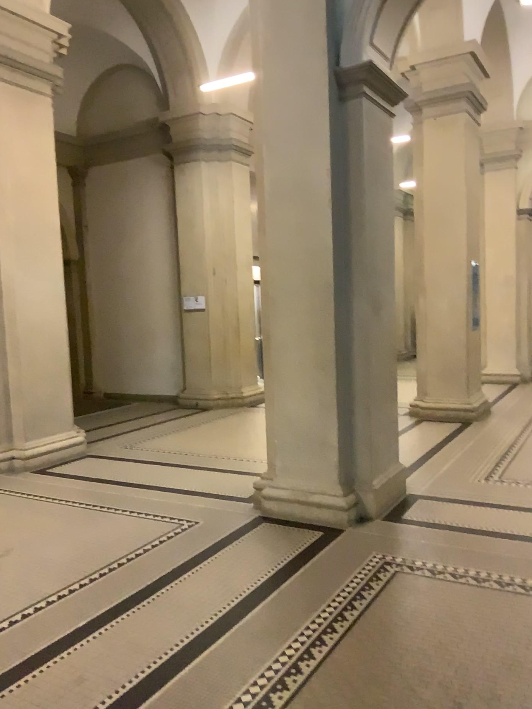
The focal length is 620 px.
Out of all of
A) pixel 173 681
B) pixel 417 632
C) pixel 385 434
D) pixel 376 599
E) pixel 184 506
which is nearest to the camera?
pixel 173 681

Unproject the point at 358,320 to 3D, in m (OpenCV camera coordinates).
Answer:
(0.67, -0.24, 4.41)

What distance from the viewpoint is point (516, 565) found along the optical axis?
359 cm

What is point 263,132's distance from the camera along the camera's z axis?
4.49 m

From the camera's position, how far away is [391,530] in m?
4.21

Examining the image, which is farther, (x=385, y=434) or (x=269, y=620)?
(x=385, y=434)

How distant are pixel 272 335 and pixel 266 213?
900 mm

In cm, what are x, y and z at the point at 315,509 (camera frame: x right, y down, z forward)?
(36, 113, 449)

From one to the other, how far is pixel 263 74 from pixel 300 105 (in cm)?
40

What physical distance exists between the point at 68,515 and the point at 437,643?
2.94 meters

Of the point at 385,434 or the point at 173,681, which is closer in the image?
the point at 173,681

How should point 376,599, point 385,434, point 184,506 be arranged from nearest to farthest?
point 376,599, point 385,434, point 184,506

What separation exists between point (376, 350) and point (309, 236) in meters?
0.94

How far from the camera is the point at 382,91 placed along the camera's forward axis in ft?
14.5

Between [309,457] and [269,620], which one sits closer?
[269,620]

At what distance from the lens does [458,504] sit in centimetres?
468

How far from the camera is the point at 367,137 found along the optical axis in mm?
4487

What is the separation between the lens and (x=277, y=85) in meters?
4.41

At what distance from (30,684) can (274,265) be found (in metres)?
3.00

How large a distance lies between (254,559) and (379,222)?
2506 mm

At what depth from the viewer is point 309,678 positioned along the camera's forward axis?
258 centimetres

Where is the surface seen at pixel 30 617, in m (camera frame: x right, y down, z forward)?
(-1.21, 1.36, 3.19)

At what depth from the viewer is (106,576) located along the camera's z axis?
365cm
